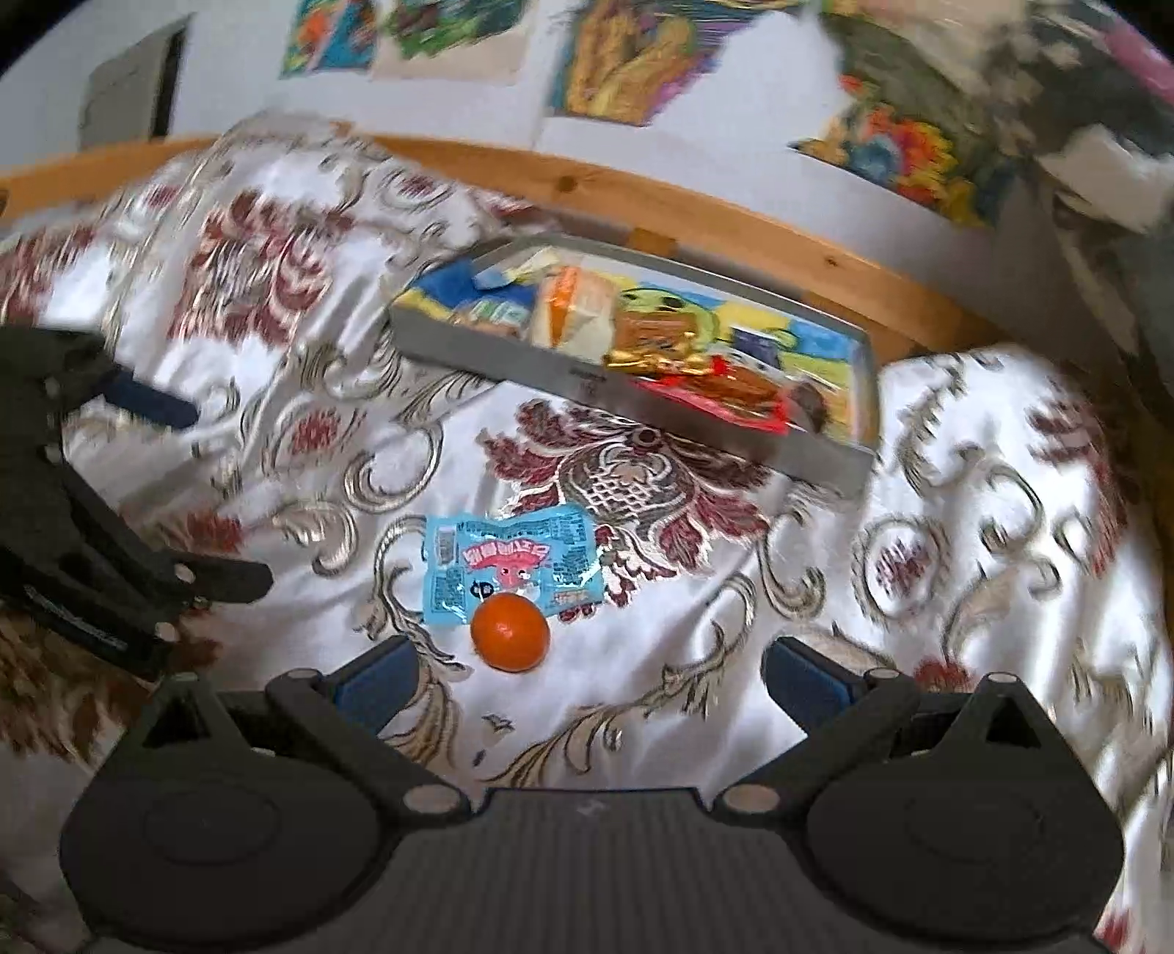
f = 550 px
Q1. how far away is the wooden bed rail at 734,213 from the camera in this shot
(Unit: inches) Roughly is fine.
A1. 18in

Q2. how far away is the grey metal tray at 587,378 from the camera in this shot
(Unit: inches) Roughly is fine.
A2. 13in

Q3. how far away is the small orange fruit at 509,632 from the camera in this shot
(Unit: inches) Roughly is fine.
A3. 9in

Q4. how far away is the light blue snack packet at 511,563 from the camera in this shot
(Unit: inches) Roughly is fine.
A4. 11in

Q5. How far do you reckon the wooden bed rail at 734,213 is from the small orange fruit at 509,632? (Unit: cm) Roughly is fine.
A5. 44cm

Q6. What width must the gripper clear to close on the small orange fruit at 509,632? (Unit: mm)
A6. 37mm

